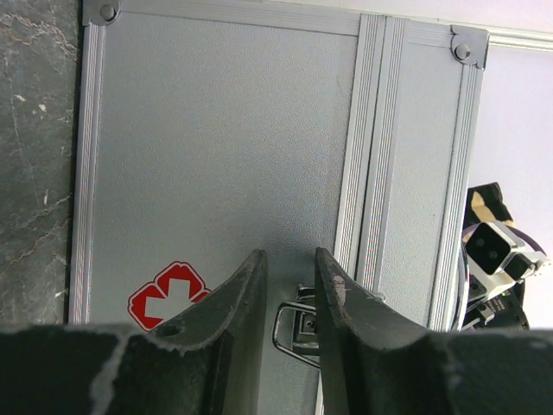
- Report the depth value at the spot at pixel (391, 262). Use centimetres. Number only.
= 15.2
- Need depth of the spot at pixel (212, 98) from the camera. Use centimetres. Number only.
= 15.1
- How far away from the viewer does the red cross emblem at (173, 291) sit in centimetres? Number only.
= 16.0
- Work out whether the spot at pixel (31, 155) or the small chrome latch at (296, 322) is the more distant one.
= small chrome latch at (296, 322)
- Tell me which of the spot at pixel (217, 276) and the spot at pixel (485, 250) sits nearer to the lens.
= spot at pixel (217, 276)
